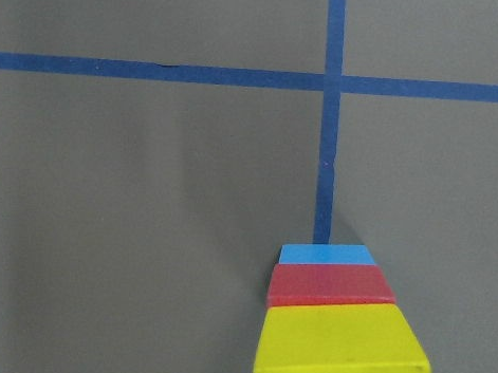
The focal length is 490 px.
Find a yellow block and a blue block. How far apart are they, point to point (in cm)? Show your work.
Yellow block: pixel (360, 350), depth ~ 16.4 cm
Blue block: pixel (293, 254), depth ~ 26.7 cm
Gap across the image ~ 2.7 cm
Depth gap = 26.7 - 16.4 = 10.3 cm
Distance = sqrt(gap across the image**2 + depth gap**2) = sqrt(2.7**2 + 10.3**2) = 10.6 cm
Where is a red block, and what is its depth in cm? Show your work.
Position in the image: (298, 285)
Edge pixels: (270, 285), (386, 281)
Size in pixels = sqrt((386 - 270)**2 + (285 - 281)**2) = 116 px
True size ~ 5.1 cm
Depth = focal length * true size / size in pixels = 490 * 5.1 / 116 = 21.5 cm
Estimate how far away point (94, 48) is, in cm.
28.5
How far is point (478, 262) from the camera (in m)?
0.29
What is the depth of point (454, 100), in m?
0.29
